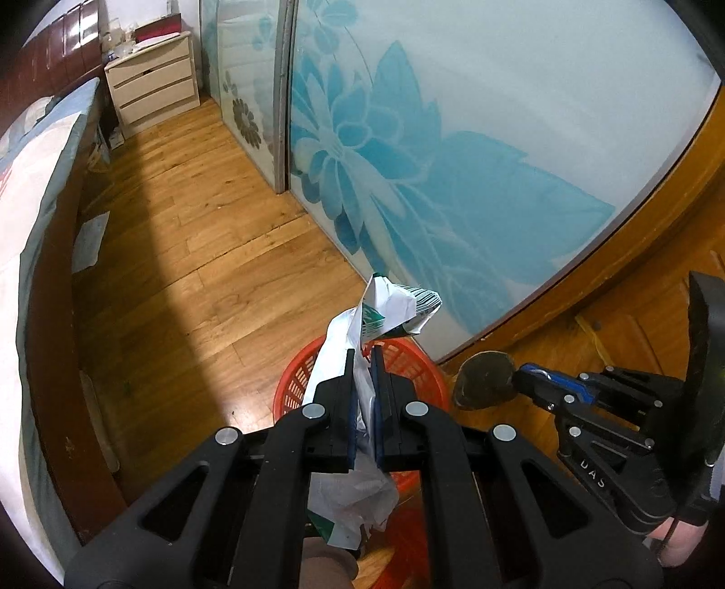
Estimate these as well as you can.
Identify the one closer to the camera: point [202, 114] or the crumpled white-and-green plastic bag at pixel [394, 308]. Should be the crumpled white-and-green plastic bag at pixel [394, 308].
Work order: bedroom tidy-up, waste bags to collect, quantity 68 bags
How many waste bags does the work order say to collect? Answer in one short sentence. The work order says to collect 68 bags.
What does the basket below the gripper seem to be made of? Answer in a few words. It looks like plastic.
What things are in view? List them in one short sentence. I can see a bed, a bedside cabinet with drawers, patterned sliding panels, a basket, a crumpled bag and a black gripper.
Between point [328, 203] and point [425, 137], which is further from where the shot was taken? point [328, 203]
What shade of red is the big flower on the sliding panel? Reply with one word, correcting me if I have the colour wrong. Blue
